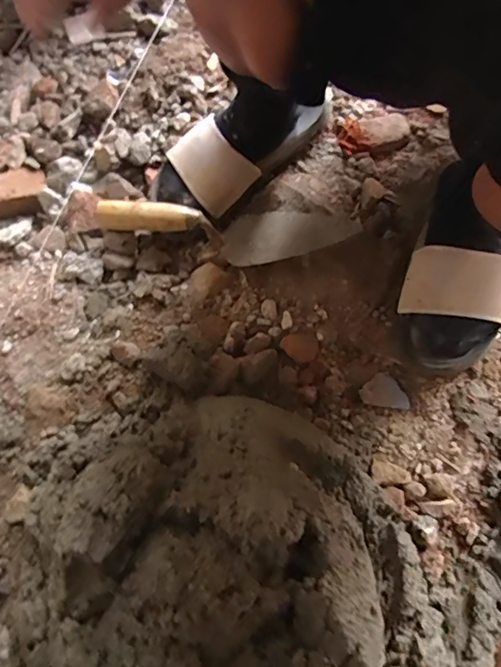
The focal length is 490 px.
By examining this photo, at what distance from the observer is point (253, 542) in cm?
35.6

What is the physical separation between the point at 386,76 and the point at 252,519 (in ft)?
1.45

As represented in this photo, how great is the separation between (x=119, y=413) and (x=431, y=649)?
36.3 centimetres

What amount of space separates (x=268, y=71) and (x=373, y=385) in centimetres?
34.5

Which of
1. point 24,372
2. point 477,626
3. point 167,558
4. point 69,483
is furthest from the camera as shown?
point 24,372

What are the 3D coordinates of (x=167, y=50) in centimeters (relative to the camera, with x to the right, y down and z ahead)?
(-12.1, -41.1, 69.3)

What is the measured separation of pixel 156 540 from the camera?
389 millimetres

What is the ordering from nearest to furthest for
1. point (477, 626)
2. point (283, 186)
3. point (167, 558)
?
1. point (167, 558)
2. point (477, 626)
3. point (283, 186)

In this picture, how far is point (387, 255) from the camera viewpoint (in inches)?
23.82

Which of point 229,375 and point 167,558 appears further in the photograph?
point 229,375

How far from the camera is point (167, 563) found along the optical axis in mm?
350

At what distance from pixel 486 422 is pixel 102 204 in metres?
0.49

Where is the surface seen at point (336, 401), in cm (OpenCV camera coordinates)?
(9.5, 7.6, 55.2)

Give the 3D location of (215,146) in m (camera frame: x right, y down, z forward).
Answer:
(-0.041, -0.212, 0.545)

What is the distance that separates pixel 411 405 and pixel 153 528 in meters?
0.30

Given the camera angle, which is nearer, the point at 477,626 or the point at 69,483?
the point at 69,483

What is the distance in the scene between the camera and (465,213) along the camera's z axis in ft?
1.77

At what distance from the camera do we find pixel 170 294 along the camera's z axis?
0.58 meters

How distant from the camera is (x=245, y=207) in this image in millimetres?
622

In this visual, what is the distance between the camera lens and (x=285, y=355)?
0.56 metres

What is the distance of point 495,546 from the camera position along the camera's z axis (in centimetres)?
49.1

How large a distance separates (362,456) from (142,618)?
0.26 meters

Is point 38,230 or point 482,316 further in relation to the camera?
point 38,230
